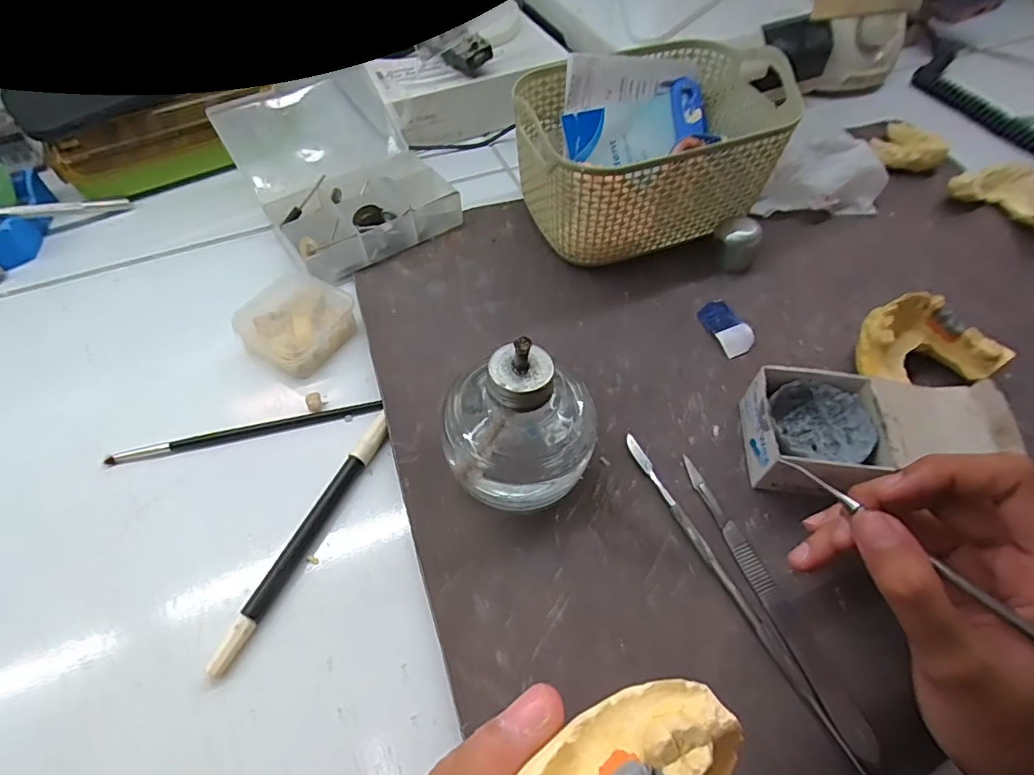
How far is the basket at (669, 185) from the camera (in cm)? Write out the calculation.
Opposite edges: (513, 106), (803, 106)
Actual size ≈ 19.9 cm
Size in pixels = 803 - 513 = 290 px
Focal length ≈ 540 px
Distance = focal length * actual size / size in pixels = 540 * 19.9 / 290 = 37.1 cm
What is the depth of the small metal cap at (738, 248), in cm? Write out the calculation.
Opposite edges: (738, 216), (738, 273)
Actual size ≈ 3.8 cm
Size in pixels = 273 - 216 = 57 px
Distance = focal length * actual size / size in pixels = 540 * 3.8 / 57 = 36.0 cm
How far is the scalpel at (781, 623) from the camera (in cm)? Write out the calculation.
Opposite edges: (683, 463), (879, 762)
Actual size ≈ 16.5 cm
Size in pixels = sqrt((879 - 683)^2 + (762 - 463)^2) = 358 px
Distance = focal length * actual size / size in pixels = 540 * 16.5 / 358 = 24.9 cm
